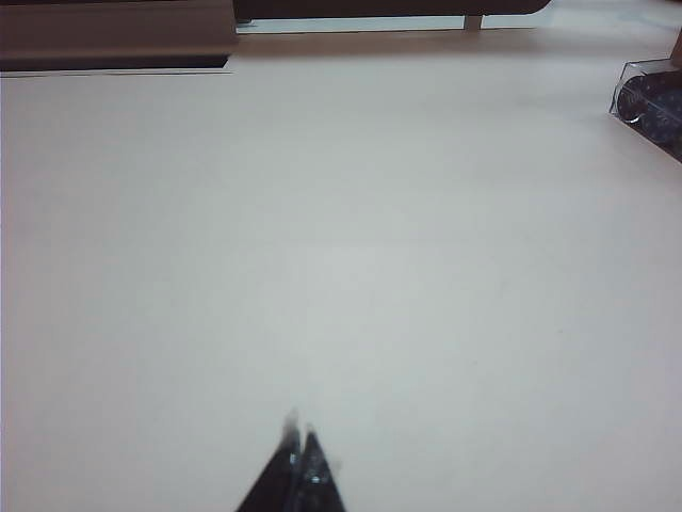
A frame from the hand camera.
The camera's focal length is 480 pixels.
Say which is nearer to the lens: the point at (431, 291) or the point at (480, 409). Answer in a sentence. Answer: Of the point at (431, 291) and the point at (480, 409), the one in front from the camera's view is the point at (480, 409).
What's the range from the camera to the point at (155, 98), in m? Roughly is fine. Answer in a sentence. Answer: Looking through the camera, the point at (155, 98) is about 0.52 meters away.
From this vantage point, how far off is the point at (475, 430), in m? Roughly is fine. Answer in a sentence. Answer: In camera coordinates, the point at (475, 430) has a depth of 0.22 meters.
